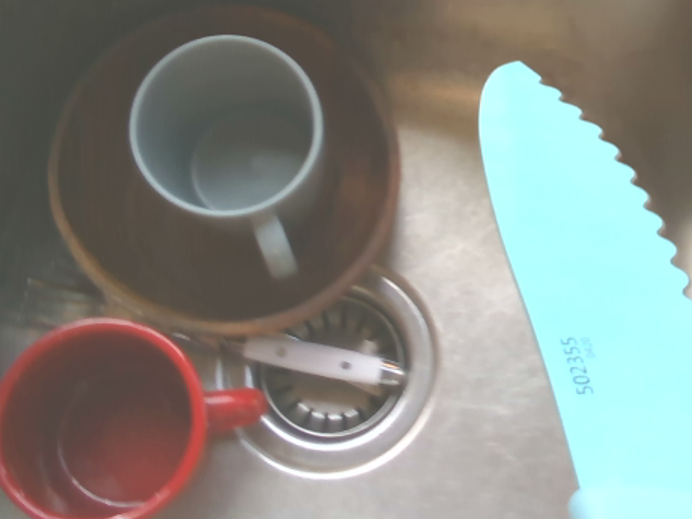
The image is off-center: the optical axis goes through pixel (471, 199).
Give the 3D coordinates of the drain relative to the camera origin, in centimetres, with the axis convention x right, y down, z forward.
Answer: (-8.2, 11.1, 50.5)
